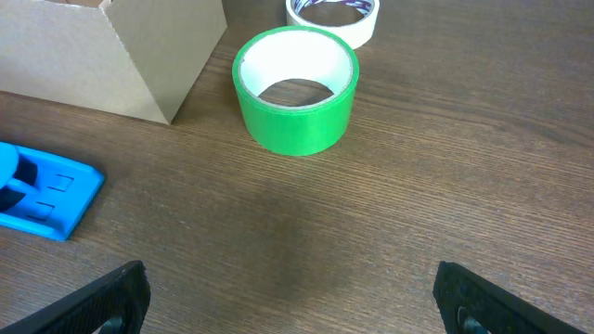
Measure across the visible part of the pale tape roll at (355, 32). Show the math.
True span ≈ 8.4 cm
Edges: (288, 24), (375, 24)
Apparent span = 375 − 288 = 87 px
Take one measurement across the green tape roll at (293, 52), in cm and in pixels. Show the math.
True span ≈ 9.8 cm
Edges: (277, 152), (305, 27)
Apparent span = √((305 − 277)² + (152 − 27)²) = 128 px
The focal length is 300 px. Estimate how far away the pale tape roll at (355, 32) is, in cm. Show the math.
Distance from the camera = focal length × true span / apparent span = 300 × 8.4 / 87 = 29.0 cm
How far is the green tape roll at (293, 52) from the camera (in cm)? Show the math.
Distance from the camera = focal length × true span / apparent span = 300 × 9.8 / 128 = 23.0 cm
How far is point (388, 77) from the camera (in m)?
0.275
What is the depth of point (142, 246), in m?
0.203
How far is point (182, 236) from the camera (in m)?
0.206
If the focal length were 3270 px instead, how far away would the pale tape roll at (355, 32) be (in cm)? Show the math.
Distance from the camera = focal length × true span / apparent span = 3270 × 8.4 / 87 = 315.7 cm
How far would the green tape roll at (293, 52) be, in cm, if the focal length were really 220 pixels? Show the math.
Distance from the camera = focal length × true span / apparent span = 220 × 9.8 / 128 = 16.8 cm
